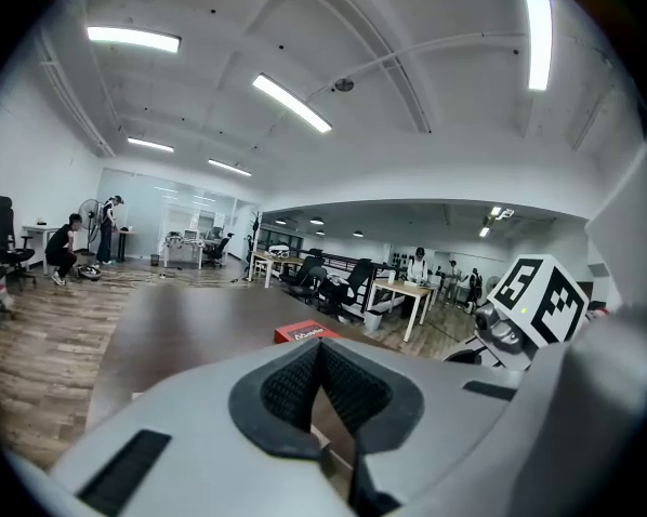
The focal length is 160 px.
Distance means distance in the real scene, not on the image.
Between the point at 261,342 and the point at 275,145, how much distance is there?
4.507 meters

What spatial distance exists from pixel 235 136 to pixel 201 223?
2.563 m

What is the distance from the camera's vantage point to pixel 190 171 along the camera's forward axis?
11.248 feet

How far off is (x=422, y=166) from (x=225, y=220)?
517.5cm

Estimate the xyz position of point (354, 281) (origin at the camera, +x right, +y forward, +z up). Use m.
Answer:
(0.494, 2.575, -0.372)

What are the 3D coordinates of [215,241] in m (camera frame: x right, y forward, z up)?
(-3.090, 4.147, 0.492)

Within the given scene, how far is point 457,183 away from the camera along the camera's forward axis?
181.7 centimetres

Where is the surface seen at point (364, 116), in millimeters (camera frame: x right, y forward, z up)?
(717, 2249, 2439)

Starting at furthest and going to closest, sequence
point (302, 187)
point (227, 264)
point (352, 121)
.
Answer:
point (227, 264) → point (302, 187) → point (352, 121)

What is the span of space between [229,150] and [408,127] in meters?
4.406

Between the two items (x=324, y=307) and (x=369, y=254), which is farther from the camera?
(x=369, y=254)

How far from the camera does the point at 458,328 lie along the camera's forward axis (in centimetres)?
272.0

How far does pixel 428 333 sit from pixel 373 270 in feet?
4.986

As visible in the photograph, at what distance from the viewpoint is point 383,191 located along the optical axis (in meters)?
2.580

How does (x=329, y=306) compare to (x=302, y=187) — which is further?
(x=302, y=187)

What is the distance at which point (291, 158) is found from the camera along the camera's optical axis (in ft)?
13.331

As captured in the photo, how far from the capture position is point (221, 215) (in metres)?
4.289

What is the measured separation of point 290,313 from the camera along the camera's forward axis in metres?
0.718

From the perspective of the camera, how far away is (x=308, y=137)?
3108 millimetres

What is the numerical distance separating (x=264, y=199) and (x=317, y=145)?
2.663 meters

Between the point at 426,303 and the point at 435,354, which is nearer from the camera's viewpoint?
the point at 435,354

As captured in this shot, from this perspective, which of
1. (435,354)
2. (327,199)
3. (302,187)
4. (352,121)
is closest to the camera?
(435,354)

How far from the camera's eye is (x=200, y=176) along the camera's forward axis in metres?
3.658
